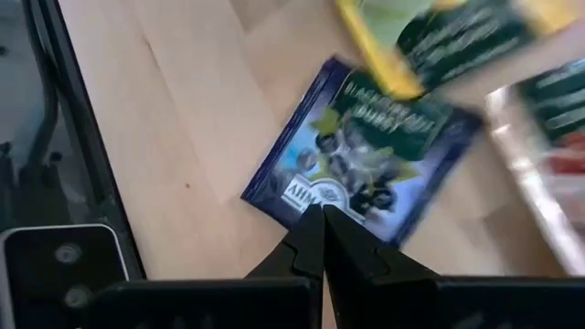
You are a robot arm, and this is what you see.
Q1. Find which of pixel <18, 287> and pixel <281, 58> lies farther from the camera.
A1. pixel <281, 58>

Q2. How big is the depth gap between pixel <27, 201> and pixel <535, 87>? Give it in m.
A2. 0.026 m

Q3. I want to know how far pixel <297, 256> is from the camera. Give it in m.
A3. 0.067 m

